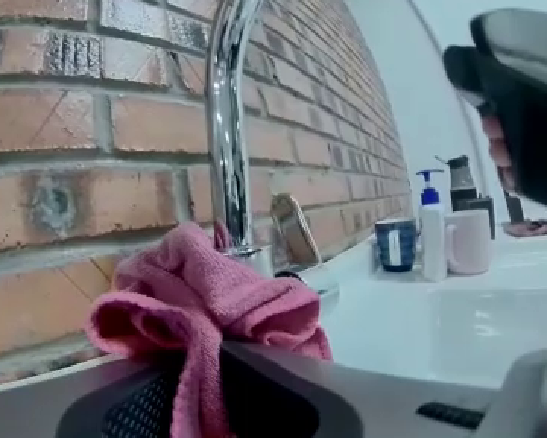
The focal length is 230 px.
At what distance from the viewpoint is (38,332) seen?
80mm

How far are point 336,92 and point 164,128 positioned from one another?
1.586 ft

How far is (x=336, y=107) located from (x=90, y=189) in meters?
0.516

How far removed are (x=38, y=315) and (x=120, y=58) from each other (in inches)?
8.20

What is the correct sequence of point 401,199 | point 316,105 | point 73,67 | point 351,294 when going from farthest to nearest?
point 401,199
point 316,105
point 351,294
point 73,67

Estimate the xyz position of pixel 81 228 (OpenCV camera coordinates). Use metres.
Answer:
(-0.121, 0.005, 0.111)

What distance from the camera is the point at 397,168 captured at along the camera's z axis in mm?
1020

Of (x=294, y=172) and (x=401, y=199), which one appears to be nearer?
(x=294, y=172)

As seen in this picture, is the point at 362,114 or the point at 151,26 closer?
the point at 151,26

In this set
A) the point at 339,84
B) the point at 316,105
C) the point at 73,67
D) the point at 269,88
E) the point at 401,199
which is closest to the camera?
the point at 73,67

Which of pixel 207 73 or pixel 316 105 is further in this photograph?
pixel 316 105

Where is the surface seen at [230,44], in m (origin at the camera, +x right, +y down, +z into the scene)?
(-0.018, -0.098, 0.112)

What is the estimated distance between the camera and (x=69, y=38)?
10.6 centimetres

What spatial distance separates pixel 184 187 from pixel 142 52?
13.3cm

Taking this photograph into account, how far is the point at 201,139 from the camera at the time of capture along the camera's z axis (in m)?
0.200

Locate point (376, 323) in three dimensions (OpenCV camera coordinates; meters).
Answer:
(0.130, 0.122, 0.267)

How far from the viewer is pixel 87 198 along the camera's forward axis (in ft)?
0.382

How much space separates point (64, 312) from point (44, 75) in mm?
169

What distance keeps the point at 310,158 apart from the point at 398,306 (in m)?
0.245

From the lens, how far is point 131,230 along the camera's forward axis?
0.140 m

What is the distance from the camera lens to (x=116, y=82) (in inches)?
5.44

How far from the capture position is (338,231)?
16.14 inches

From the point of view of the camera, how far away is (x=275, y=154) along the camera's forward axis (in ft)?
0.953
